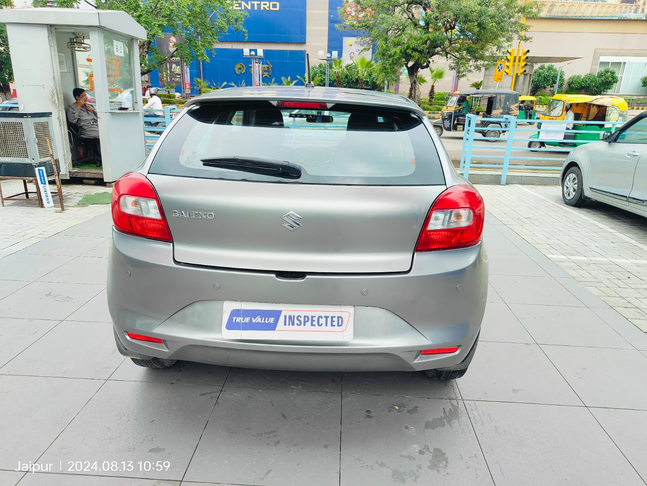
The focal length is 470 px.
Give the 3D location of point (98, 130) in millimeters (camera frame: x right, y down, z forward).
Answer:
(-4042, -2023, 8359)

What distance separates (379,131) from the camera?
2.37m

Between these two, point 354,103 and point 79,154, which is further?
point 79,154

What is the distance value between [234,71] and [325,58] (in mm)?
9184

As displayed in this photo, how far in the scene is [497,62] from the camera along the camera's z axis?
24.7 metres

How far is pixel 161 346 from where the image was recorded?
86.4 inches

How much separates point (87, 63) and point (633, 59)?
2035 inches

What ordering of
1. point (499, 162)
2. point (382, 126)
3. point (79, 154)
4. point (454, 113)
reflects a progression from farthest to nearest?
point (454, 113)
point (499, 162)
point (79, 154)
point (382, 126)

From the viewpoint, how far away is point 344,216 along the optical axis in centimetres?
201

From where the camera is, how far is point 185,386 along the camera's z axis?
2672 mm

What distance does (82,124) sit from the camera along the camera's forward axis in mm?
8398

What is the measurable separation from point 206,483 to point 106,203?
6.11 metres

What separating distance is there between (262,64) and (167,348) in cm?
4636

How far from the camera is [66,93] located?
8.86 m

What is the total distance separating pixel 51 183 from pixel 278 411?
315 inches

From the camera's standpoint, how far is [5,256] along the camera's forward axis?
4.76 m

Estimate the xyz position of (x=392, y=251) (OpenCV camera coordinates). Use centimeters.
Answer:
(30, 4, 205)

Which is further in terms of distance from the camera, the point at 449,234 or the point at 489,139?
the point at 489,139

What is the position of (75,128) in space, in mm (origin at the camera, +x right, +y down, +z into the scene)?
(-4551, -2099, 8523)

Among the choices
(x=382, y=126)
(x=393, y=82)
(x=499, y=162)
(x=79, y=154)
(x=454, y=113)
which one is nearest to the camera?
(x=382, y=126)

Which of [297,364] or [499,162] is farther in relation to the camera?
[499,162]

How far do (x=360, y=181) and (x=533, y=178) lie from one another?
9.38 meters

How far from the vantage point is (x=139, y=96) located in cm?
912
